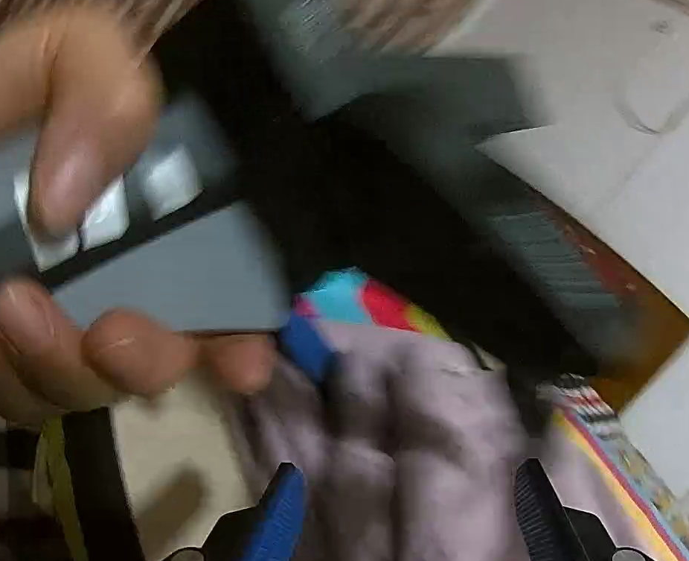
- How far is the surface at x=684, y=179 from me, looking through this camera?
- 1.47 m.
- Range to the surface at x=656, y=53?
- 1.62 m.
- Distance from the surface at x=684, y=179 to the surface at x=656, y=53?
- 0.71 m.
